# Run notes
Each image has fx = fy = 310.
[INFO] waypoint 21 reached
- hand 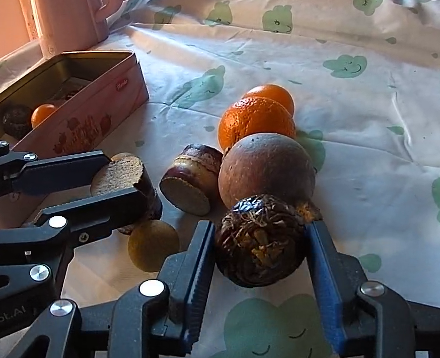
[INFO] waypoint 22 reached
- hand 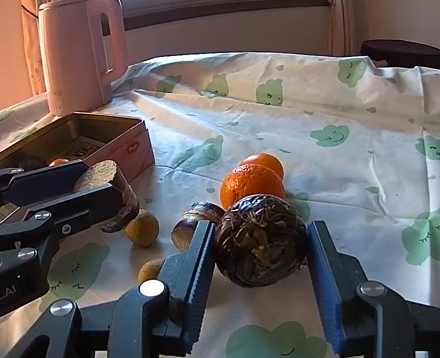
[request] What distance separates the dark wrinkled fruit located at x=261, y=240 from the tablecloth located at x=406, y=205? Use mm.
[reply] approximately 179 mm
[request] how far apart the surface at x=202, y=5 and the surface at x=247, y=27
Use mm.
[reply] approximately 353 mm
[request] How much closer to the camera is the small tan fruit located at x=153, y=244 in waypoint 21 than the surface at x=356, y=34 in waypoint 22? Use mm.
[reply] 2019 mm
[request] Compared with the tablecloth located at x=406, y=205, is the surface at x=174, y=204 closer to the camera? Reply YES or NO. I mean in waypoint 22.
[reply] NO
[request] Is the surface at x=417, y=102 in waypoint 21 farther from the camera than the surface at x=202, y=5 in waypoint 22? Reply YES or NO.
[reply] NO
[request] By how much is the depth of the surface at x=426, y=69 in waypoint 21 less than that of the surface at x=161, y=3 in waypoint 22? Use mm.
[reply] 1053 mm
